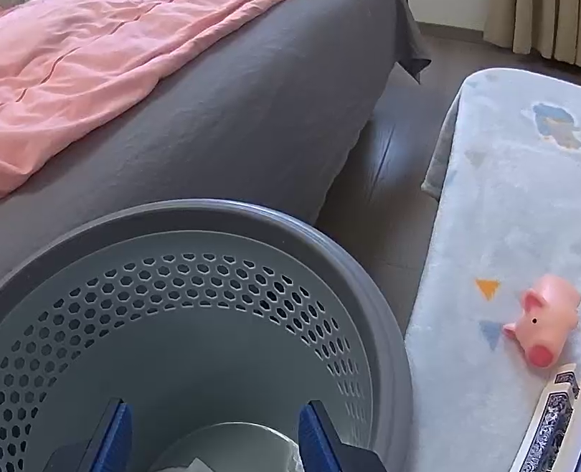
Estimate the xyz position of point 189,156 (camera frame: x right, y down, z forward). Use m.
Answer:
(-0.088, -0.073, 0.384)

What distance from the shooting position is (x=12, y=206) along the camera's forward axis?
29.2 centimetres

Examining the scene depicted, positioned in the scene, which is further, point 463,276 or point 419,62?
point 419,62

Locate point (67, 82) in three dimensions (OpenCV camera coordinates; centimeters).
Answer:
(-22.0, -16.8, 39.5)

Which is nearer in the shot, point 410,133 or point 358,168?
point 358,168

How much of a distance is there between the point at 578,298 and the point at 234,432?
1.128 ft

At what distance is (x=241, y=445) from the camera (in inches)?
15.66

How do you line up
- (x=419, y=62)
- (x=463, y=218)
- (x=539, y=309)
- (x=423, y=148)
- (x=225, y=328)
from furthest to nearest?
(x=423, y=148), (x=419, y=62), (x=225, y=328), (x=463, y=218), (x=539, y=309)

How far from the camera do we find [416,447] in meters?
0.167

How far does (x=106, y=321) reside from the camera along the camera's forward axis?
0.303 metres

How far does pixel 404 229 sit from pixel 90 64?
0.729 metres

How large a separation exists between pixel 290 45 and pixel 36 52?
0.316m

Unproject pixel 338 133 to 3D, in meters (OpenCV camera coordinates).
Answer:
(0.078, -0.162, 0.688)

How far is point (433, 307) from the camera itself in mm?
220

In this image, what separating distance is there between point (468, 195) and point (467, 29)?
1791 millimetres

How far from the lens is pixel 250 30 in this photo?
524 millimetres

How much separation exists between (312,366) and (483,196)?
16.5cm

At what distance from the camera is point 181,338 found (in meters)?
0.337

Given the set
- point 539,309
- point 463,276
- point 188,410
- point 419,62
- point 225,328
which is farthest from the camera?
point 419,62

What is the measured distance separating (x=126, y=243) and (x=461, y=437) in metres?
0.231

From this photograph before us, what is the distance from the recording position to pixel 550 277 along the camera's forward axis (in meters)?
0.194

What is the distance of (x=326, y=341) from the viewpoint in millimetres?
259
